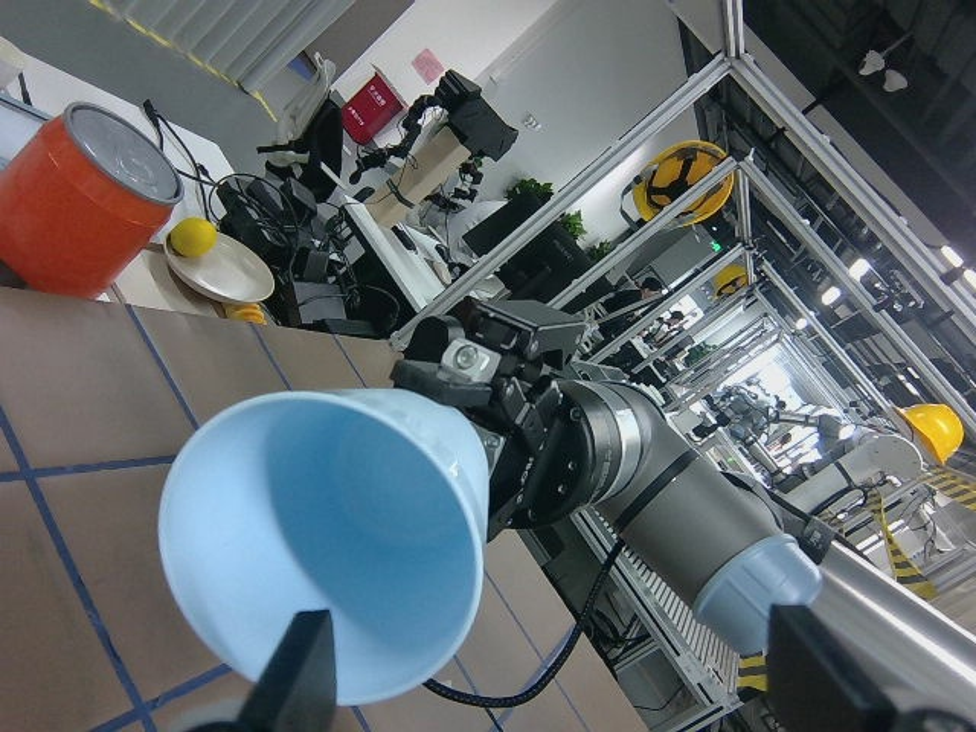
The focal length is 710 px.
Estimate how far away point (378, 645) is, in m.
0.188
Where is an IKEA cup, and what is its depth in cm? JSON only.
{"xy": [340, 502], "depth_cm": 22.9}
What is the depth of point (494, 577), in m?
1.230
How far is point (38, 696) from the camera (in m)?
0.531
